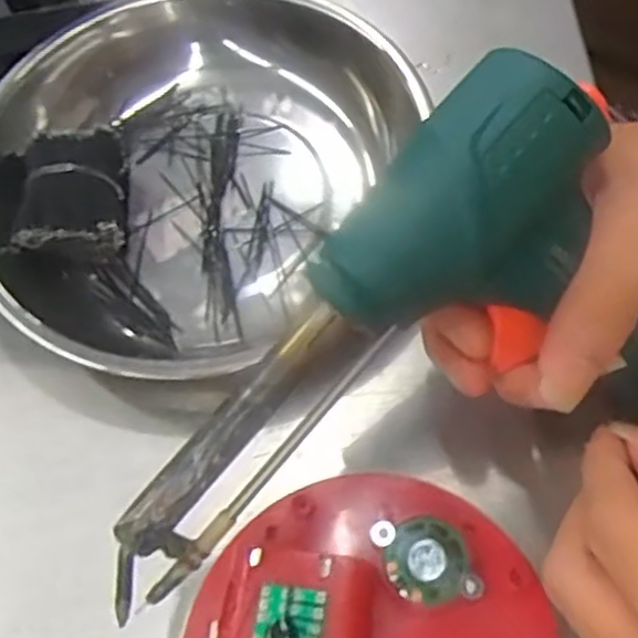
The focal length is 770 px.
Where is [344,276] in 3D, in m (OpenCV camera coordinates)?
(0.007, -0.011, 0.207)

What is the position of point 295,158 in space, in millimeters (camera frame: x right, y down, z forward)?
(-11, -73, 351)

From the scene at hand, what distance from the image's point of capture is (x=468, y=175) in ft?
0.661

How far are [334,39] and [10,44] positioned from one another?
0.159m

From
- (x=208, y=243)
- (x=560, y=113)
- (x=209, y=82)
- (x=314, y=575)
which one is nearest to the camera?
(x=560, y=113)

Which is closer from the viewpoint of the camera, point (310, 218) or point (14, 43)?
point (310, 218)

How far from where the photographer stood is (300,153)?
0.352 metres

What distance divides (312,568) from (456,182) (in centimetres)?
13.6

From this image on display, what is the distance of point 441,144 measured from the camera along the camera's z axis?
0.672ft

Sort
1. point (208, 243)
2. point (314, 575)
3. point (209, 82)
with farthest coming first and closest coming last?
point (209, 82) > point (208, 243) > point (314, 575)

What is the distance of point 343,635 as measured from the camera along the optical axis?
0.817 ft

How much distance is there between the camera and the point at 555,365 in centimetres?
21.9

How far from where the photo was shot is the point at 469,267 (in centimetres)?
21.0

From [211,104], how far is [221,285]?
10.0 cm

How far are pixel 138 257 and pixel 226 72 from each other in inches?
3.99

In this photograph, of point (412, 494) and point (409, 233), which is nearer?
point (409, 233)

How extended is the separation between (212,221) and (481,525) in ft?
0.550

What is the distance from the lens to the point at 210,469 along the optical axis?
21.1 cm

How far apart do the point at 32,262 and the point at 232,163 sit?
0.313ft

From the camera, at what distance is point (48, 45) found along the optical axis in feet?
1.113

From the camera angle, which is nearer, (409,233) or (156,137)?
(409,233)

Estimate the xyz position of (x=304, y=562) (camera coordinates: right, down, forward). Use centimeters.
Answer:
(-0.5, 8.0, 26.0)

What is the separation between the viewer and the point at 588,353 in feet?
0.711
